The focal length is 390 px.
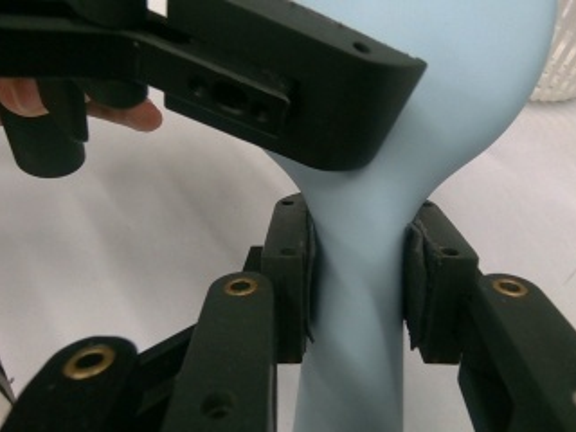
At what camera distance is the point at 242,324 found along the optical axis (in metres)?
0.061

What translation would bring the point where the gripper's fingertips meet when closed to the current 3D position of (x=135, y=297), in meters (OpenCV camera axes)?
(-0.087, 0.031, 0.073)

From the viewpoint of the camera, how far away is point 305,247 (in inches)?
3.17

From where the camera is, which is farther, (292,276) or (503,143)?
(503,143)

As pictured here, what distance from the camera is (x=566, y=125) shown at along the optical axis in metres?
0.229

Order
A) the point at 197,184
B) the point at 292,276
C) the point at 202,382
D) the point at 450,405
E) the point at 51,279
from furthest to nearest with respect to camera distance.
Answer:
the point at 197,184 → the point at 51,279 → the point at 450,405 → the point at 292,276 → the point at 202,382

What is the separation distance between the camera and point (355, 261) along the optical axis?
8.7 cm

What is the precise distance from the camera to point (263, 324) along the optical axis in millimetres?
61

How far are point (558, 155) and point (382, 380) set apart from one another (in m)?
0.203

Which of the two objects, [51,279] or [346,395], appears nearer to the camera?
[346,395]

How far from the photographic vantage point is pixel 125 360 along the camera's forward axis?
0.059 meters

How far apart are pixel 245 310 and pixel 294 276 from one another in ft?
0.045

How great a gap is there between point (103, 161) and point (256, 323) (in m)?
0.207

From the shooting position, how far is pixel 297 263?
0.074m

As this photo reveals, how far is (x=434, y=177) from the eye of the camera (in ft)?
0.293

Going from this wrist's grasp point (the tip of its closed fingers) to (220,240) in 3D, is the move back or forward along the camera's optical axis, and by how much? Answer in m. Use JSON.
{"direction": "forward", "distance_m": 0.087}

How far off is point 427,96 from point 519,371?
0.053 meters

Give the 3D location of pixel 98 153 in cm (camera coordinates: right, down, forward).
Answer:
(-11.1, -3.6, 23.9)

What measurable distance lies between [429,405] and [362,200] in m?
0.105

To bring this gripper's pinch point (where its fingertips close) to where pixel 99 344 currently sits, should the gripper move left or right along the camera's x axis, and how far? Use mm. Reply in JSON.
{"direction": "left", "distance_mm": 47}

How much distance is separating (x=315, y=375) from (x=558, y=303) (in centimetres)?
13.9

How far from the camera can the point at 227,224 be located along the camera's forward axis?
0.668 ft

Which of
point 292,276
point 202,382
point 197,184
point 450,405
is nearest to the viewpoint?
point 202,382

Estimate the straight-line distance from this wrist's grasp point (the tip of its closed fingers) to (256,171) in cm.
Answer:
12.2

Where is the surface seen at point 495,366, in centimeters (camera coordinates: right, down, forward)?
(3.3, 2.4, 5.9)

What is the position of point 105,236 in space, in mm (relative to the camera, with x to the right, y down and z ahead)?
(-91, 10, 205)

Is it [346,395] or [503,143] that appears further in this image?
[503,143]
